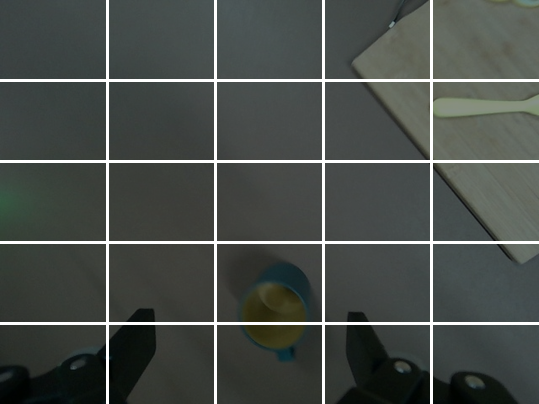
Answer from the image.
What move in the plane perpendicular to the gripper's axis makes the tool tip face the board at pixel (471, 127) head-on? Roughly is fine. 25 cm right, then 14 cm up
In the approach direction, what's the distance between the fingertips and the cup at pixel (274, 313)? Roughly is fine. Approx. 28 cm
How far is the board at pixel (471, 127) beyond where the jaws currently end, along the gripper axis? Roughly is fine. Approx. 25 cm
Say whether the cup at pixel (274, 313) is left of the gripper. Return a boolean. False
